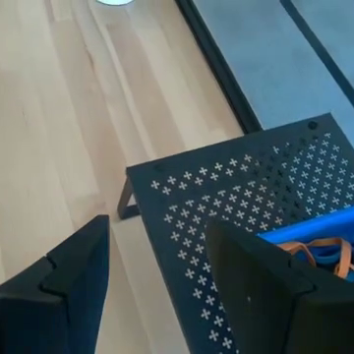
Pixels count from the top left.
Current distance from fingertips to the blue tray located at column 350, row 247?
Roughly 0.211 m.
